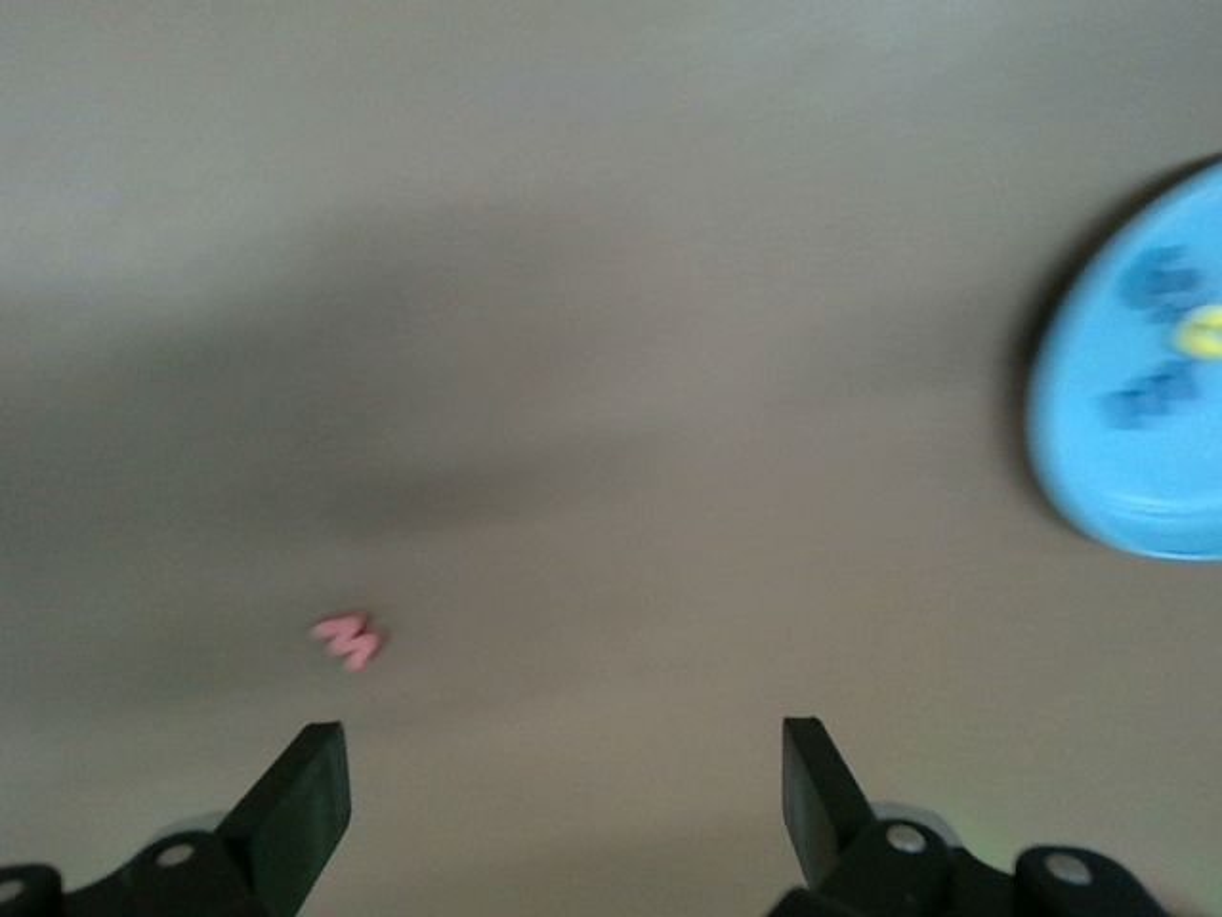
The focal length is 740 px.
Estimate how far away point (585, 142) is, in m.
0.311
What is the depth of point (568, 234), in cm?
32.6
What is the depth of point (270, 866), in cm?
11.6
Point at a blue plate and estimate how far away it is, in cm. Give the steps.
Location: (1127, 373)
Opposite edges: (1124, 228), (1124, 547)
Apparent span = 547 - 228 = 319 px
True span: about 15.5 cm
Depth = focal length * true span / apparent span = 740 * 15.5 / 319 = 36.0 cm
